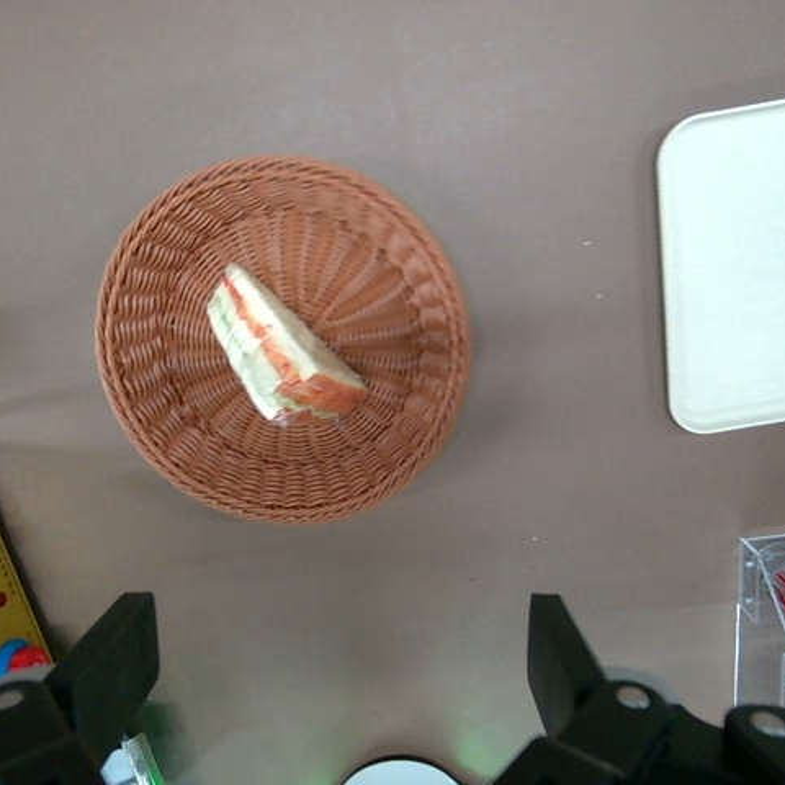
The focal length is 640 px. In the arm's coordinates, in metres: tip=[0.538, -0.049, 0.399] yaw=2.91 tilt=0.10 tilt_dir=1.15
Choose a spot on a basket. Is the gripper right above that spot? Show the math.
Basket: at (342, 252)
Going straight down, the gripper lands at: (386, 342)
Gap right in the picture ≈ -0.035 m
Gap up in the picture ≈ 0.074 m
Picture right, in the arm's axes = (cos(yaw), sin(yaw)) = (cos(2.91), sin(2.91)) = (-0.973, 0.230)
Picture up, in the arm's axes = (-sin(yaw), cos(yaw)) = (-0.230, -0.973)
Move = gap right · picture right + gap up · picture up = -0.035 · (-0.973, 0.230) + 0.074 · (-0.230, -0.973) = (0.017, -0.080) m
Target = tip + move = (0.538, -0.049) + (0.017, -0.080) = (0.555, -0.129) m
Distance to move = √(0.017² + (-0.080)²) = 0.082 m
Lined up (within 0.02 m)? 0.082 ≥ 0.02, so no
